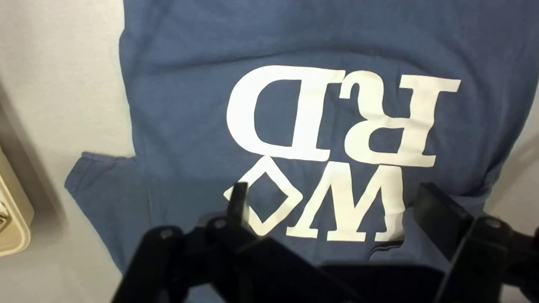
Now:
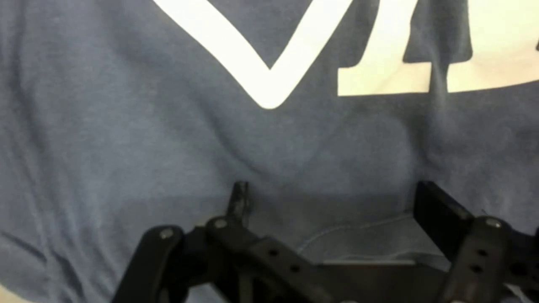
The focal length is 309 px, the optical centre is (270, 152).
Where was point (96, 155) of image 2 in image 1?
hidden
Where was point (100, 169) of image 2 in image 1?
hidden
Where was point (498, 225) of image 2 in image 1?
on the gripper
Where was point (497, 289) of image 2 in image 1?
on the gripper
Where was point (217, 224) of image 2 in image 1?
on the gripper
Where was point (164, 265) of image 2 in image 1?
on the gripper
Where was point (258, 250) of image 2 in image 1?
on the gripper
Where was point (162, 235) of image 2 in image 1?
on the gripper
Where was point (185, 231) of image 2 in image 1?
on the gripper
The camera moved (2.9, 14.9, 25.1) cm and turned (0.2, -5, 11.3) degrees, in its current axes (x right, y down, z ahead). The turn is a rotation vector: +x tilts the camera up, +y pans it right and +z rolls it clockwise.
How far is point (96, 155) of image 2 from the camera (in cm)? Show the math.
Match in image 1: hidden, so can't triangulate
Depth: about 16.2 cm
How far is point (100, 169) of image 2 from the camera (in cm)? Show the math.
Match in image 1: hidden, so can't triangulate
Depth: about 16.4 cm
